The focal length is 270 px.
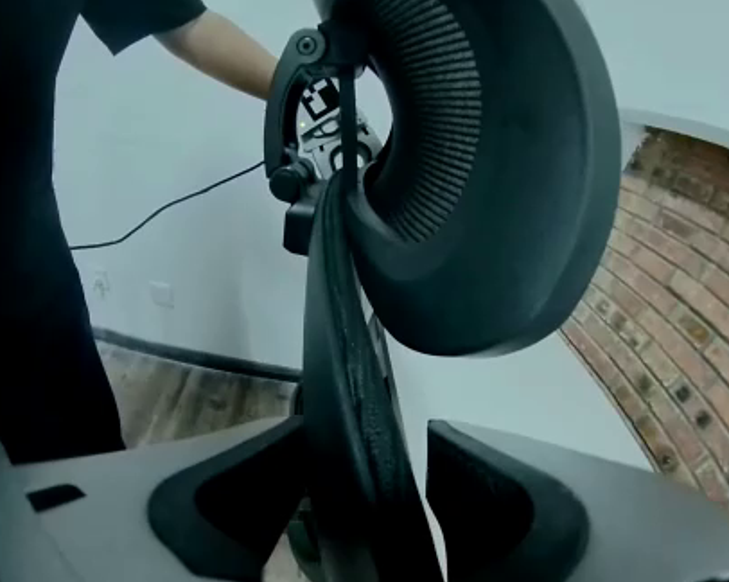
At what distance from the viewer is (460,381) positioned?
458 mm

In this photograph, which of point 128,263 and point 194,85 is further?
point 128,263

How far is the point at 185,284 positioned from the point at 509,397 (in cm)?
103.1

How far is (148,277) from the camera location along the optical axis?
2.782ft

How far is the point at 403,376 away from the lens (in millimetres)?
432

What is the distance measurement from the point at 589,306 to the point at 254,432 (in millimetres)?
908

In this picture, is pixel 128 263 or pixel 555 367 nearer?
pixel 555 367

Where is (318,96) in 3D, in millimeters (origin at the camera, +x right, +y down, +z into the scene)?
(-65, -270, 328)

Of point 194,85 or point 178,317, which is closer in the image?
point 194,85

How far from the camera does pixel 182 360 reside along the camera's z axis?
1.052 meters

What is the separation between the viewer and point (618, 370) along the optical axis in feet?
1.755

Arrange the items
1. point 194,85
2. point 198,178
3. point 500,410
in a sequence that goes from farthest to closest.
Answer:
point 198,178 → point 194,85 → point 500,410

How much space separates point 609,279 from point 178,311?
1451mm

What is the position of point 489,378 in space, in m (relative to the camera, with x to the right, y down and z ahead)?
(0.242, 0.170, 0.486)

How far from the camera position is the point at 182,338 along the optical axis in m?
1.003

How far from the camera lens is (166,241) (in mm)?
791

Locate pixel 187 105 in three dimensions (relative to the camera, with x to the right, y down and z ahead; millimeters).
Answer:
(-491, -511, 589)

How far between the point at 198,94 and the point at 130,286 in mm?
733

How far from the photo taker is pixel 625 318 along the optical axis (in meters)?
0.548

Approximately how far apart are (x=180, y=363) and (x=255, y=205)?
80.9 centimetres

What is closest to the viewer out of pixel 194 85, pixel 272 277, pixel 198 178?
pixel 194 85

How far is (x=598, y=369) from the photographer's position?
59.0 cm

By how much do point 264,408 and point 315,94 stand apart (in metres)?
1.113
